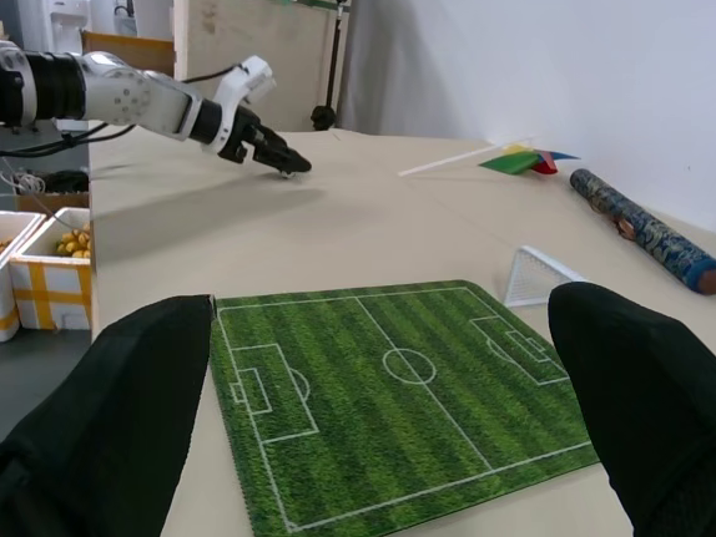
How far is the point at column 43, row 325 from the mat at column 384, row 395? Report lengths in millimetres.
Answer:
~1651 mm
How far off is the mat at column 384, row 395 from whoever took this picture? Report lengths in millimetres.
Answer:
~289 mm
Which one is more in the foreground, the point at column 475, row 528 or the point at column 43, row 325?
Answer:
the point at column 475, row 528
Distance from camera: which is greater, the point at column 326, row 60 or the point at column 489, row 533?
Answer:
the point at column 326, row 60
